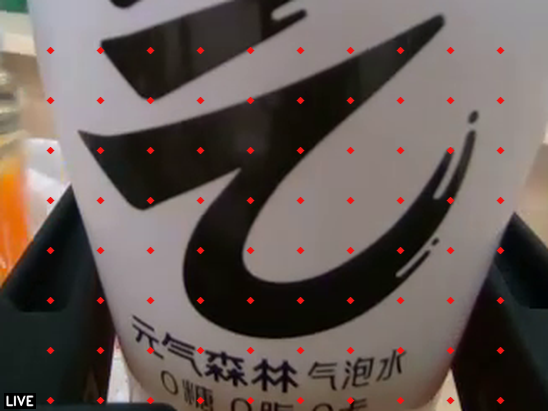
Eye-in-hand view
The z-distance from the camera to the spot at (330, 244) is 64 mm.
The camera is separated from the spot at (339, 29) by 51 mm.
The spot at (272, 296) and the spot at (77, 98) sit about 33 mm from each other.
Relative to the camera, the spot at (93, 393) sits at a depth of 82 mm.
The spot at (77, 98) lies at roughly 61 mm from the camera.
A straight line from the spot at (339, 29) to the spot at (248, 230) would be 24 mm long.
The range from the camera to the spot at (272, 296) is 67 mm.
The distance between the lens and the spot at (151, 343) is 79 mm.
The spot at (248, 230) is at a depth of 62 mm.
